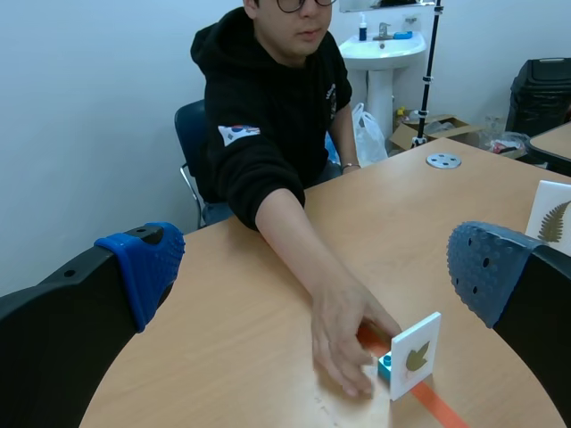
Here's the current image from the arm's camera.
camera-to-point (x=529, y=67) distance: 198.3 cm
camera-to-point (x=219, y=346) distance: 43.4 cm
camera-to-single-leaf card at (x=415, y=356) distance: 34.7 cm
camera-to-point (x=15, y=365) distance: 6.0 cm
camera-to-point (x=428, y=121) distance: 221.2 cm
